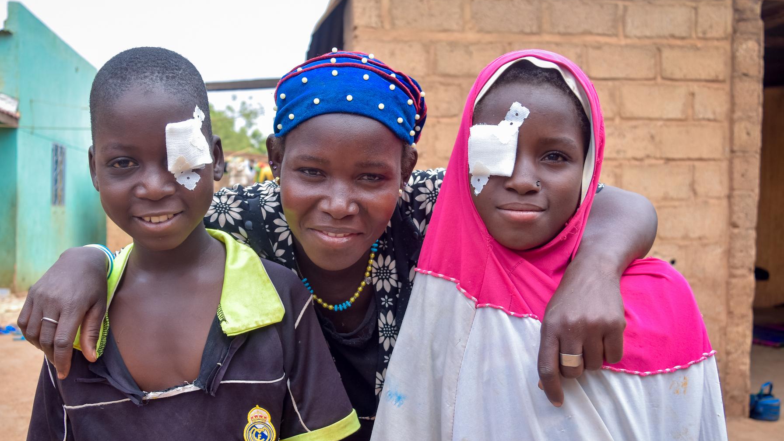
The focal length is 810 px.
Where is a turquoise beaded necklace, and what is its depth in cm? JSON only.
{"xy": [357, 291], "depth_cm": 104.9}
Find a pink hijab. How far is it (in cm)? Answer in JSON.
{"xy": [545, 266], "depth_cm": 83.9}
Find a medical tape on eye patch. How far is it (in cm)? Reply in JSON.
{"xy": [494, 147], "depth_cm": 82.0}
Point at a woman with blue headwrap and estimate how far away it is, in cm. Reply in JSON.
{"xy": [367, 239], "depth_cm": 95.7}
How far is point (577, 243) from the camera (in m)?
0.851
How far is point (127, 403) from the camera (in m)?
0.848
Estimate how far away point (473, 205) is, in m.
0.865
